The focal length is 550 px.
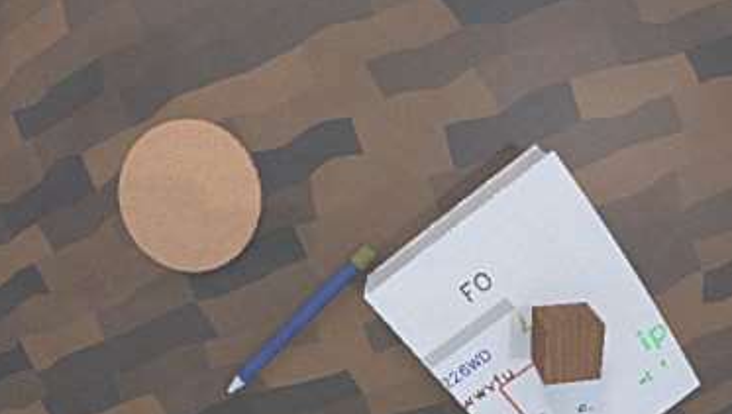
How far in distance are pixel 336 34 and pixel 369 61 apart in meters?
0.02

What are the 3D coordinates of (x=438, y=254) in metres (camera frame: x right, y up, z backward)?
(0.035, -0.023, -0.262)

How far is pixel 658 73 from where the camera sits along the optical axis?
270 mm

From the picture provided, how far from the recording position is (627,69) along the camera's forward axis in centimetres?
27.1

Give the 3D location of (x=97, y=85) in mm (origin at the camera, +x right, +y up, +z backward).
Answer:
(-156, 74, -288)

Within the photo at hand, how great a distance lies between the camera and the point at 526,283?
262 millimetres

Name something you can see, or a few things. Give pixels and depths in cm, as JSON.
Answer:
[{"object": "book", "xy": [491, 316], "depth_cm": 26.7}, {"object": "pen", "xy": [305, 314], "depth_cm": 29.9}, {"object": "cube", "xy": [568, 342], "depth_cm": 23.6}, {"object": "coaster", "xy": [191, 195], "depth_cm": 29.4}]

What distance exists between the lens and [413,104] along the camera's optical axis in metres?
0.28

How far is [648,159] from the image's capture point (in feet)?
0.92

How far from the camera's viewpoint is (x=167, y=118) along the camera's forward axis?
0.952 ft

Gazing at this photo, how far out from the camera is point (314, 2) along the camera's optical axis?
10.80 inches

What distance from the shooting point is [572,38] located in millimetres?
270
